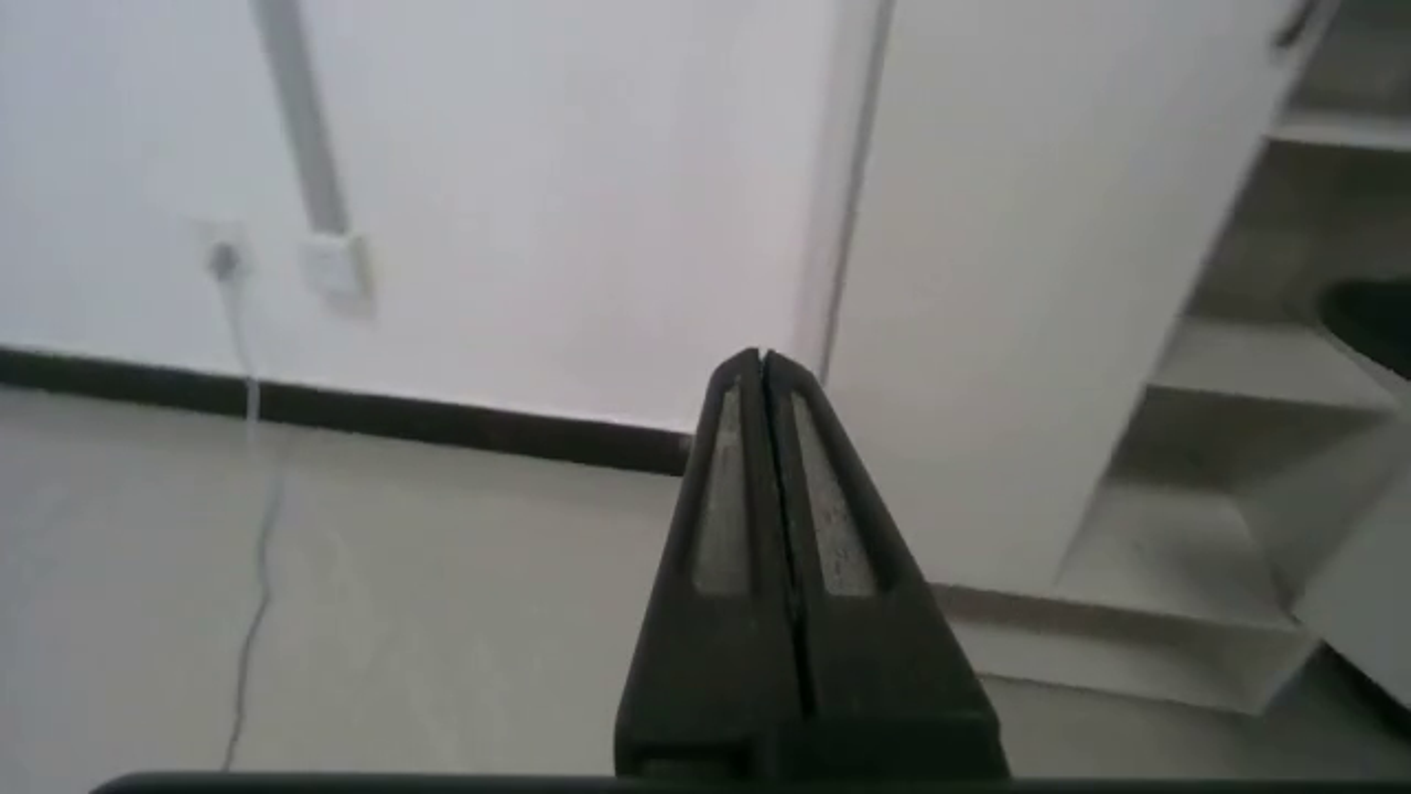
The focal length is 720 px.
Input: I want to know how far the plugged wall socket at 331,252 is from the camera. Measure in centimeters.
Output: 88.3 centimeters
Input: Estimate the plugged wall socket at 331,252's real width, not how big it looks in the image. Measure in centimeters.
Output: 7.6 centimeters
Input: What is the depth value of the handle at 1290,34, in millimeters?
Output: 435 millimeters
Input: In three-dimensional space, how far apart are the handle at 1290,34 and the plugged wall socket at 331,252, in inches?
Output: 36.8 inches
